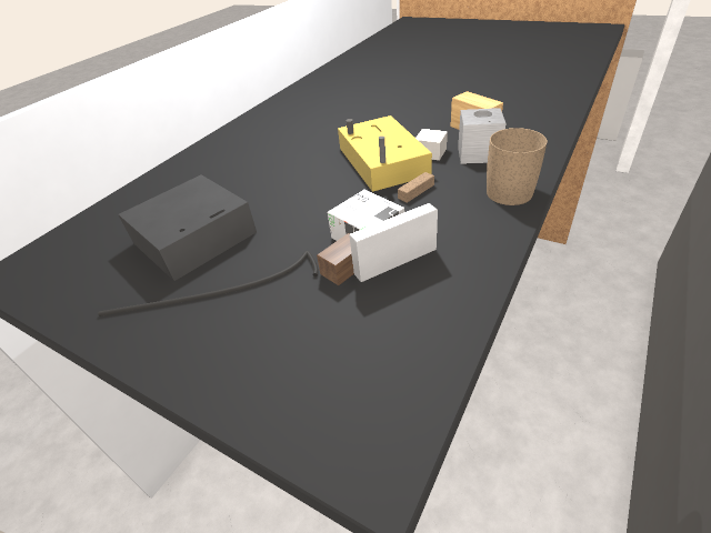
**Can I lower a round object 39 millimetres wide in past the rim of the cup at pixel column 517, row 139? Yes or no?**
yes

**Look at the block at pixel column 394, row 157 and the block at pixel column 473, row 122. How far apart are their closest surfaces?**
58 millimetres

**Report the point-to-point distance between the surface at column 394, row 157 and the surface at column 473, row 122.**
133 millimetres

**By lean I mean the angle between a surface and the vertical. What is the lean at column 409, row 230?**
0 deg

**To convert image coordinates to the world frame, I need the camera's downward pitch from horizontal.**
41 deg

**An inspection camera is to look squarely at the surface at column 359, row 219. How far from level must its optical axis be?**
90 deg

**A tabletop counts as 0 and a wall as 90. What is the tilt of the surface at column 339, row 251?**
0 deg

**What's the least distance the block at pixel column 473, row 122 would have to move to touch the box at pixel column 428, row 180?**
78 millimetres

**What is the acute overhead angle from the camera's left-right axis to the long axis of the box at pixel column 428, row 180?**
43 deg

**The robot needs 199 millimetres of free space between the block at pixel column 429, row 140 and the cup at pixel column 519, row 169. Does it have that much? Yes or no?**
no

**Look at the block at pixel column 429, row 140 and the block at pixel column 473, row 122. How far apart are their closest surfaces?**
20 millimetres

